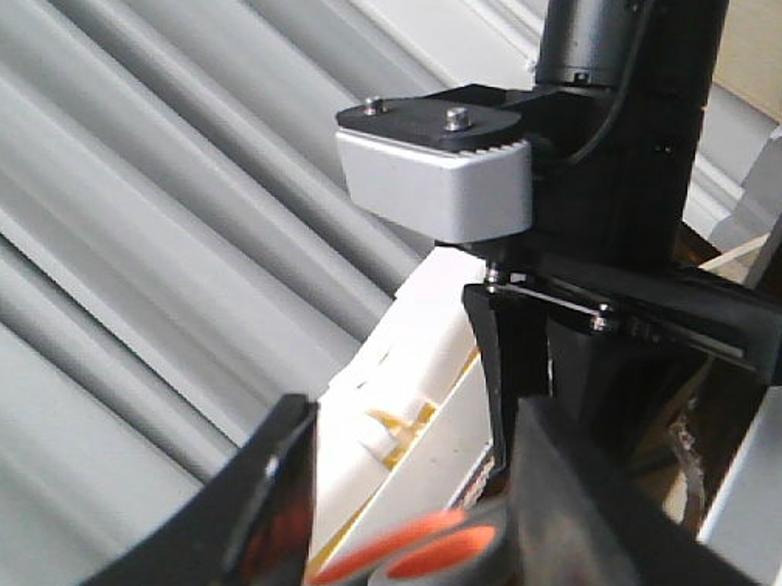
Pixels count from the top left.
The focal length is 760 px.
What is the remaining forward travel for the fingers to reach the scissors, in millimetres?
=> ~50 millimetres
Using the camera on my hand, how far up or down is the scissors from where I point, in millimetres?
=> down by 72 millimetres
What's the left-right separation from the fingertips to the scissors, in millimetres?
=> right by 6 millimetres
